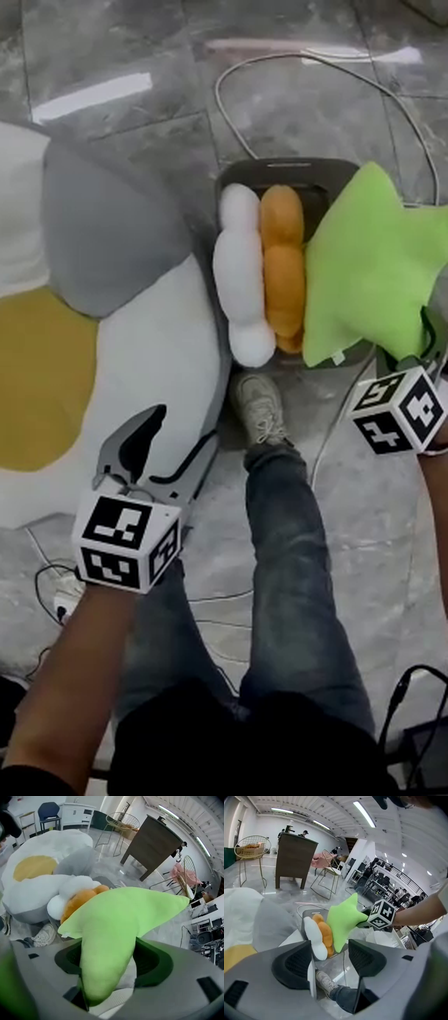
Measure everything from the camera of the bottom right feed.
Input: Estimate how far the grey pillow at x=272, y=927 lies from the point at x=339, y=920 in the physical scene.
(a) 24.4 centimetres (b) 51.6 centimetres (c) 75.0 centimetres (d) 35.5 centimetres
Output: d
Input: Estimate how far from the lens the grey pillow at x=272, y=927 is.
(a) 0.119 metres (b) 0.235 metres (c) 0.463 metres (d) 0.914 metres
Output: b
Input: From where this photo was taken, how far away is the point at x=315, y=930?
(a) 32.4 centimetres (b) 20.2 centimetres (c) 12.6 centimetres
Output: a
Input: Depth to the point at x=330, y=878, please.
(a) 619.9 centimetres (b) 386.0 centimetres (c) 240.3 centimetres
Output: c
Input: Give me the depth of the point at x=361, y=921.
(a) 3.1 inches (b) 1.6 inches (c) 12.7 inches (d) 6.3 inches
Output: c
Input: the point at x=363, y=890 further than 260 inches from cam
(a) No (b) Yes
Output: a
